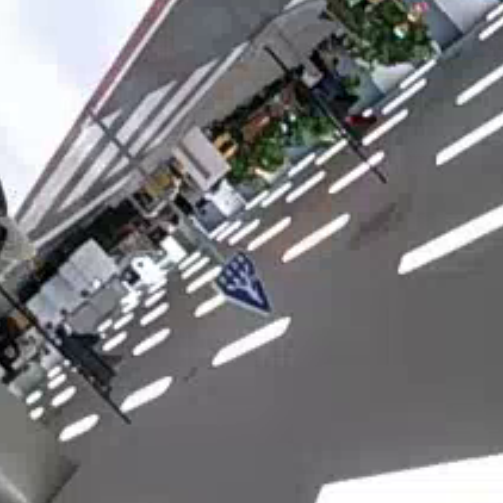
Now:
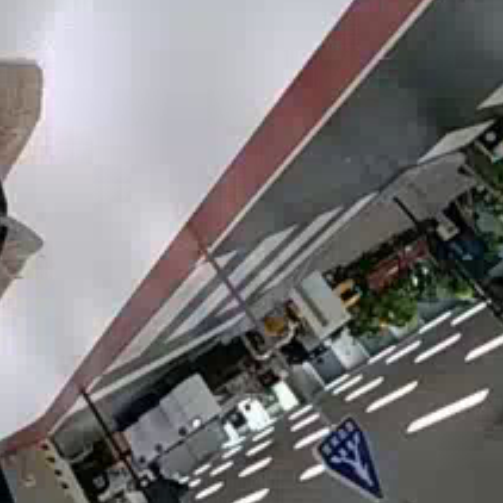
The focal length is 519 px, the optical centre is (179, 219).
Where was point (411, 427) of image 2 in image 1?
[286, 256]
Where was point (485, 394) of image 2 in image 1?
[346, 218]
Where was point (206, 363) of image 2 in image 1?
[97, 228]
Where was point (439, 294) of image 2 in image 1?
[305, 138]
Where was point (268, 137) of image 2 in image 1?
out of view
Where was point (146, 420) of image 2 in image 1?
[48, 289]
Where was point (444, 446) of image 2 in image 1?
[314, 266]
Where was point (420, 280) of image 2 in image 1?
[288, 126]
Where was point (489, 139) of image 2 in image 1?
out of view
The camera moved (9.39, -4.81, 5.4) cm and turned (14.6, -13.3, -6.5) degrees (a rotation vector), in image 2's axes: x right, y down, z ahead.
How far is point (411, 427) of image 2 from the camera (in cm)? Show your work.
Same point in image 1: (286, 256)
Lens distortion: small
Without the rotation = (286, 256) rotated by (-14.6, 13.3, 6.5) degrees = (418, 425)
Parallax in x = 418 − 411 = 7 px, too small to triangulate
Depth ≈ 705.3 cm
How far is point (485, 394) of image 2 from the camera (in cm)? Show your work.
Same point in image 1: (346, 218)
Lens distortion: small
Without the rotation = (346, 218) rotated by (-14.6, 13.3, 6.5) degrees = (494, 391)
Parallax in x = 494 − 485 = 9 px, too small to triangulate
Depth ≈ 626.6 cm
